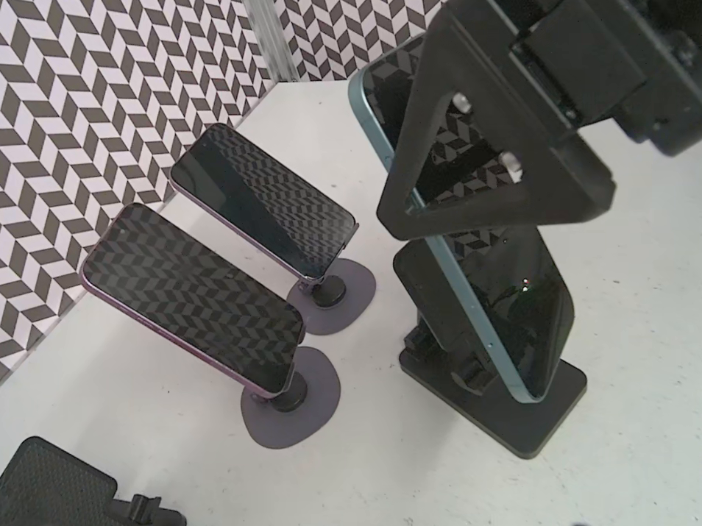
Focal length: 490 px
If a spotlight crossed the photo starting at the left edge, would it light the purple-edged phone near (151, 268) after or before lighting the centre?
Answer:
Before
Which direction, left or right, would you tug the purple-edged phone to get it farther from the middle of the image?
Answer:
Left
